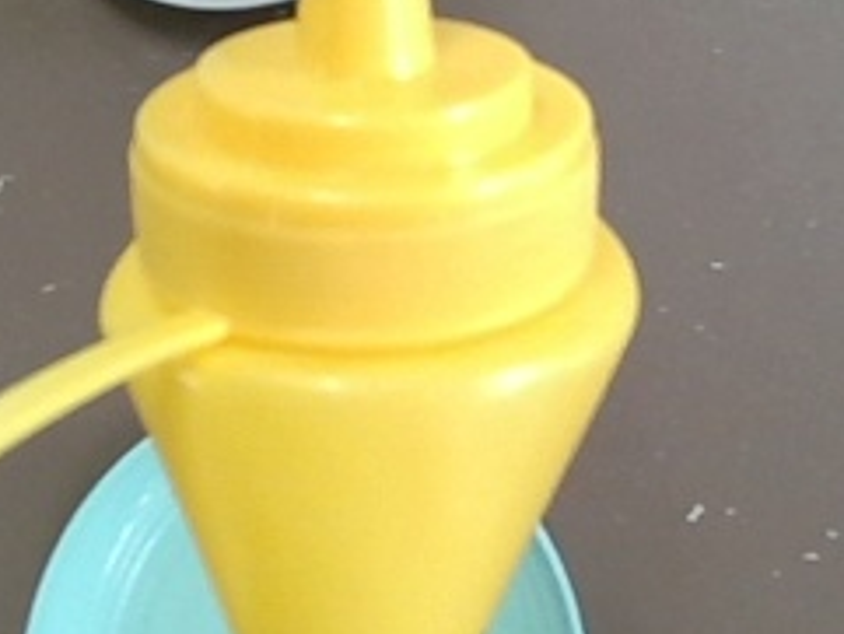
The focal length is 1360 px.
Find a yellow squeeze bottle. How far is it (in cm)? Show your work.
Position in the image: (365, 180)
Edges: (152, 434), (634, 286)
Apparent span = √((634 - 152)² + (434 - 286)²) = 504 px
Actual span ≈ 4.1 cm
Distance = focal length × actual span / apparent span = 1360 × 4.1 / 504 = 11.1 cm
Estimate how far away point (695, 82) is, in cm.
47.8
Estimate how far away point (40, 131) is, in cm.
54.1
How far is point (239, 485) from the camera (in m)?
0.105
